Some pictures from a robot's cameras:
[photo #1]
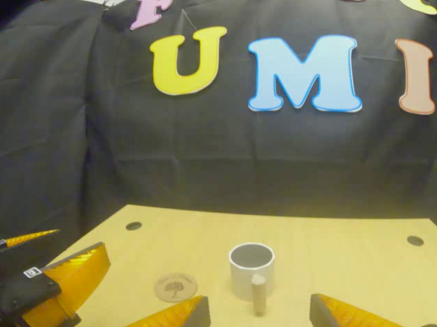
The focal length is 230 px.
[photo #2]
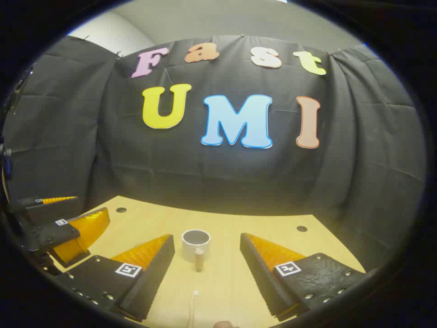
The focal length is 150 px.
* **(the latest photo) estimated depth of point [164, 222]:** 0.51 m.
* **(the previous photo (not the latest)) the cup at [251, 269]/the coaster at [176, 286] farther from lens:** The coaster.
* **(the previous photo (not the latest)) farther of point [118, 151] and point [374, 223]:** Point [118, 151].
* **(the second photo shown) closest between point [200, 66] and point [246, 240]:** Point [246, 240].
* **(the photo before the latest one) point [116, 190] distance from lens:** 0.89 m.
